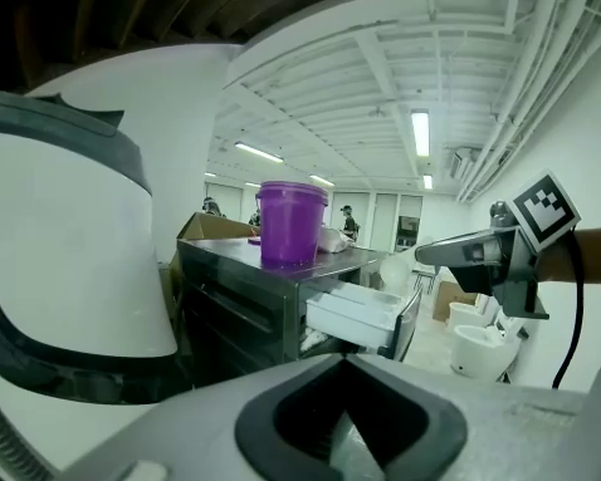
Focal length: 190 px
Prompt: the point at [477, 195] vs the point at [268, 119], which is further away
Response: The point at [477, 195]

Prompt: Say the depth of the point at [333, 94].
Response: 2.12 m

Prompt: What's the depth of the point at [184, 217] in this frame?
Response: 1.49 m

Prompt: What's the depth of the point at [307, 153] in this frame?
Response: 4.13 m

